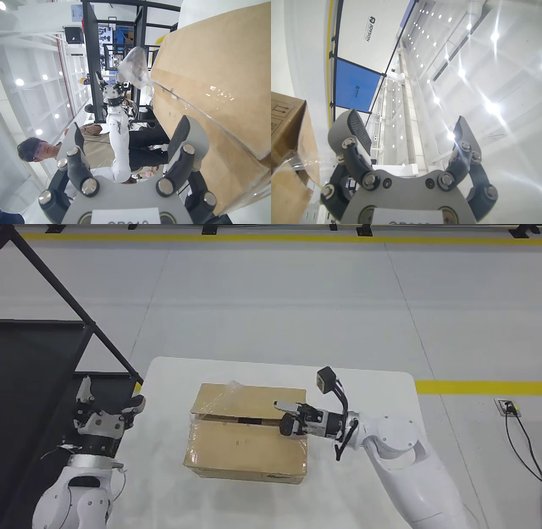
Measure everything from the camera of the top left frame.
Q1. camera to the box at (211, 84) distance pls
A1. 13.2 centimetres.

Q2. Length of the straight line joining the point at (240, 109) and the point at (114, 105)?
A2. 42.0 centimetres.

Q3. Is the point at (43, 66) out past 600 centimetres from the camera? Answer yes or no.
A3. No.

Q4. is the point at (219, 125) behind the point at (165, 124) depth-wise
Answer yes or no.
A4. No.

